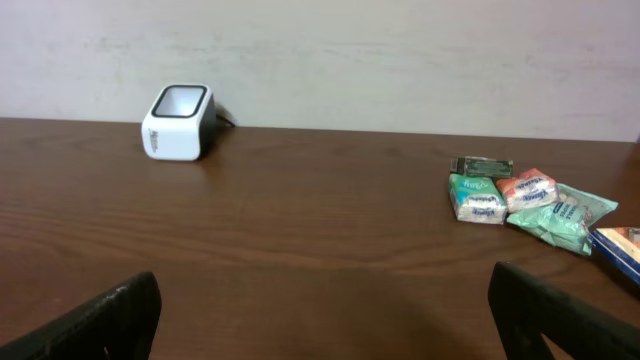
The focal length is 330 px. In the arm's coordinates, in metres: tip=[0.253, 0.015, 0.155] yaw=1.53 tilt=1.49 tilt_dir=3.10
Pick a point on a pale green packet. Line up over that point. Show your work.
Pale green packet: at (558, 221)
Where the gripper would land: below the picture
Offset right in the picture ≈ 0.261 m
Offset up in the picture ≈ 0.217 m
Picture right, in the arm's axes = (cos(yaw), sin(yaw)) = (cos(1.53), sin(1.53)) = (0.041, 0.999)
Picture up, in the arm's axes = (-sin(yaw), cos(yaw)) = (-0.999, 0.041)
Move = offset right × picture right + offset up × picture up = 0.261 × (0.041, 0.999) + 0.217 × (-0.999, 0.041) = (-0.206, 0.270) m
New position = tip + move = (0.253, 0.015) + (-0.206, 0.270) = (0.047, 0.285) m
Distance to move = √((-0.206)² + 0.270²) = 0.340 m
Lined up already (within 0.02 m)? 0.340 ≥ 0.02, so no
